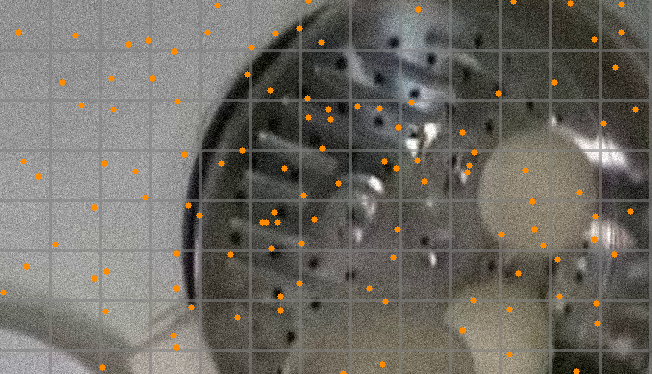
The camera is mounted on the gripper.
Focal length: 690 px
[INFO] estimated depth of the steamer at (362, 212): 404 mm
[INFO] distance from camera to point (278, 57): 375 mm
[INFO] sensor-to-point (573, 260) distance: 444 mm
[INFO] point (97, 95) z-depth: 500 mm
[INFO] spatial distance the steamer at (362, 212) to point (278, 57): 100 mm
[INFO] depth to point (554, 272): 442 mm
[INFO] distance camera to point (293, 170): 392 mm
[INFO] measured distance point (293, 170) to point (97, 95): 189 mm
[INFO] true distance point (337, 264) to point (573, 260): 161 mm
